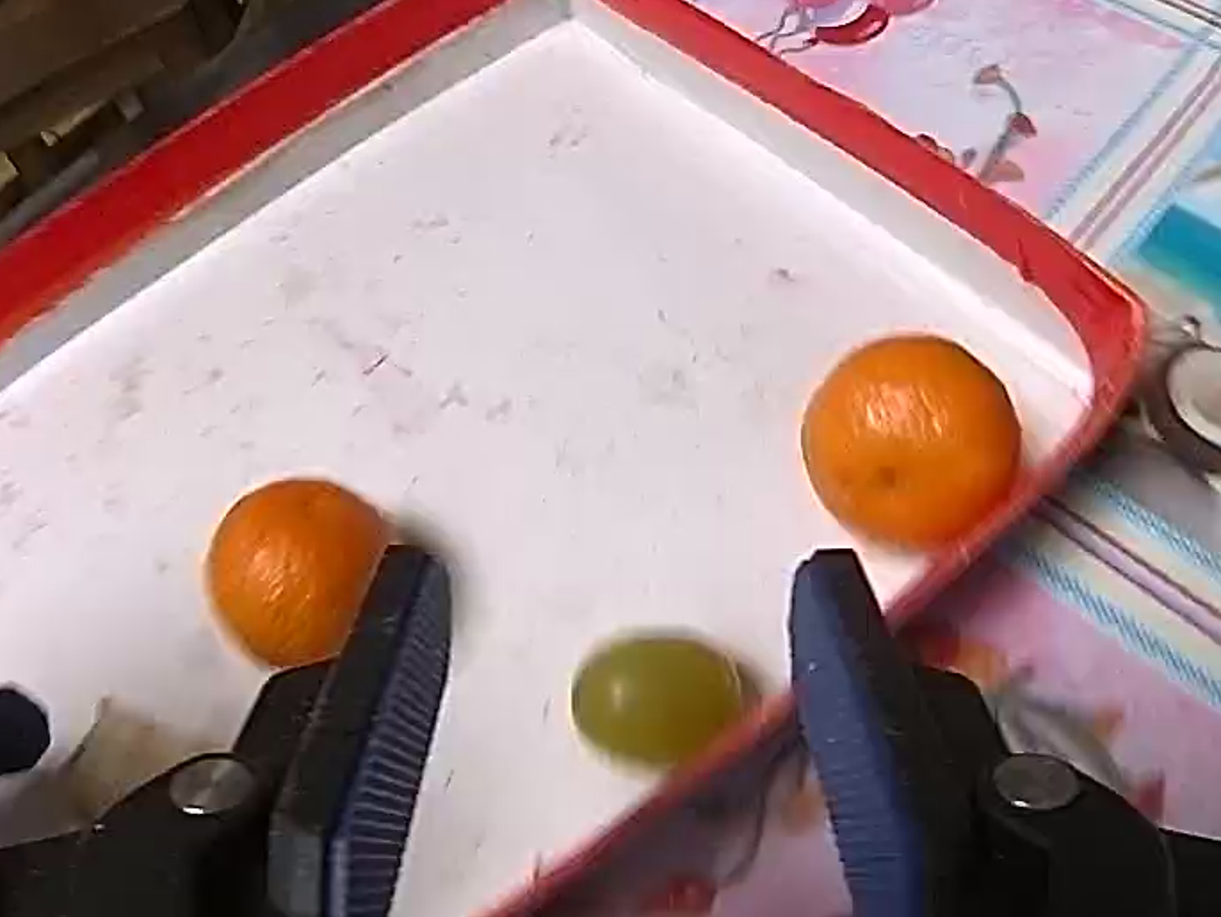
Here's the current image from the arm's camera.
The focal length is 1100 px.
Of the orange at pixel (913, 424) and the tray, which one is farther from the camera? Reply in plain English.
The tray sits farther back.
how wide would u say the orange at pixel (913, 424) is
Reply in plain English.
roughly 3.4 centimeters
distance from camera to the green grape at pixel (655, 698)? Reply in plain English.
The depth is 16.1 centimeters.
